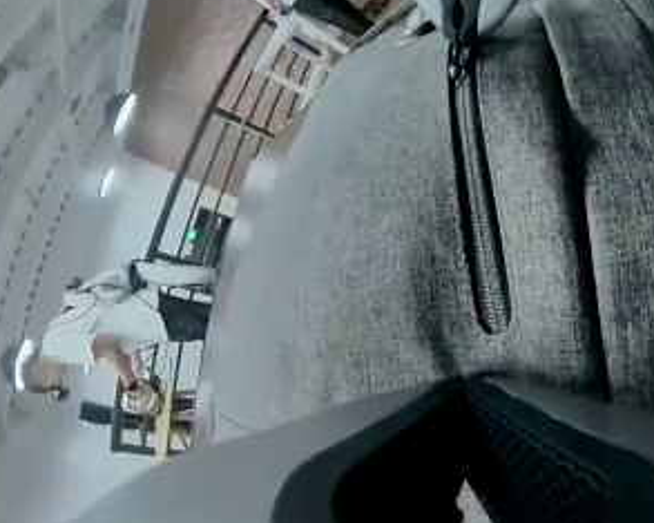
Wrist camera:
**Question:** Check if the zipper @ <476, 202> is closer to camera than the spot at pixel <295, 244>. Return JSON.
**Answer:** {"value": true}

